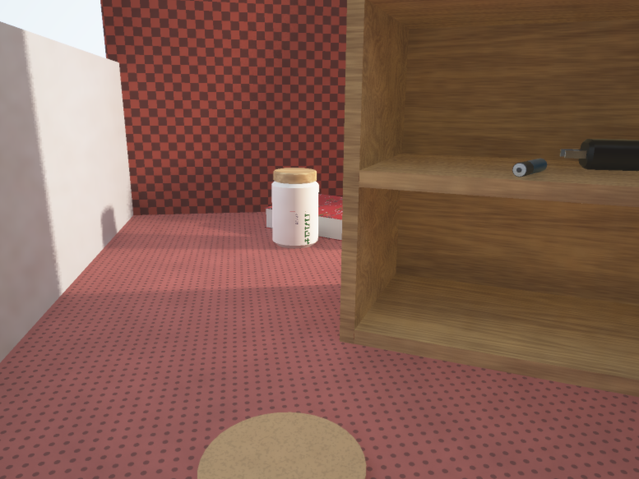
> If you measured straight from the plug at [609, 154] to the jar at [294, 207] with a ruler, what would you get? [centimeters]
39.4
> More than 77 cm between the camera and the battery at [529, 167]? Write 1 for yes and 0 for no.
0
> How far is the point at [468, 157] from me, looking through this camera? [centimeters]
49.1
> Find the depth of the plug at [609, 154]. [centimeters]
39.1
